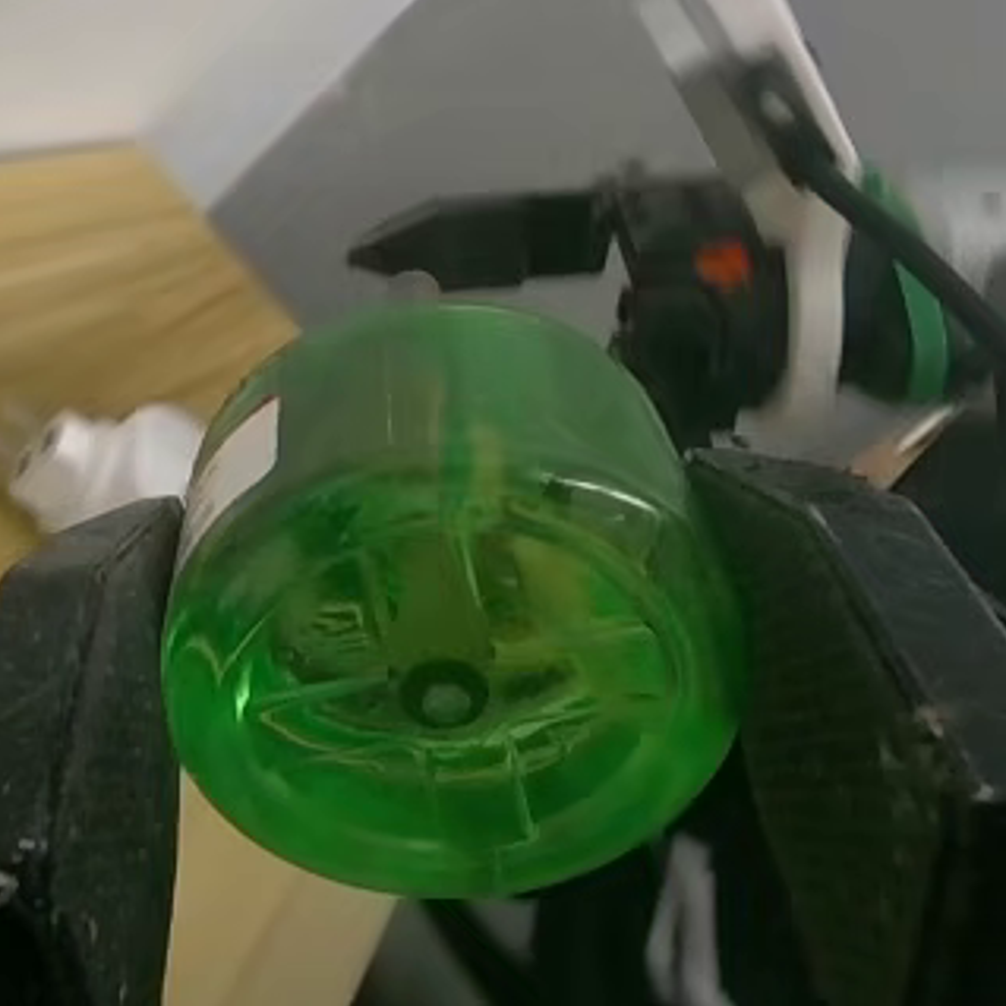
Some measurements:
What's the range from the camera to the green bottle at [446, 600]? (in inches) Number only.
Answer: 3.6
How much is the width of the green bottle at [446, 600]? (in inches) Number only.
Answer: 1.6
